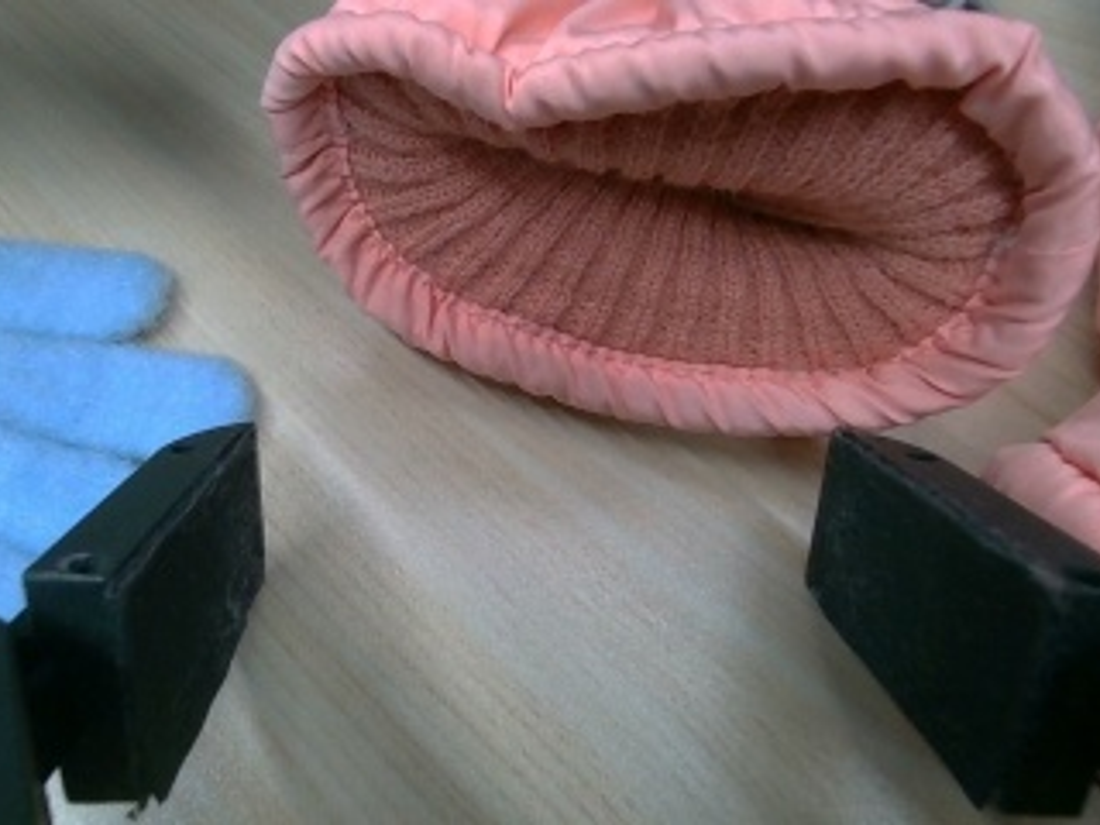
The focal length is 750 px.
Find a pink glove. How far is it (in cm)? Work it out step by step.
Location: (720, 214)
Edges: (304, 216), (1098, 216)
Span in pixels = 1098 - 304 = 794 px
Actual span: about 9.2 cm
Depth = focal length * actual span / span in pixels = 750 * 9.2 / 794 = 8.7 cm
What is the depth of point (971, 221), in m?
0.08
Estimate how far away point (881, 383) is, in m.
0.09
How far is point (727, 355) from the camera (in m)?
0.10
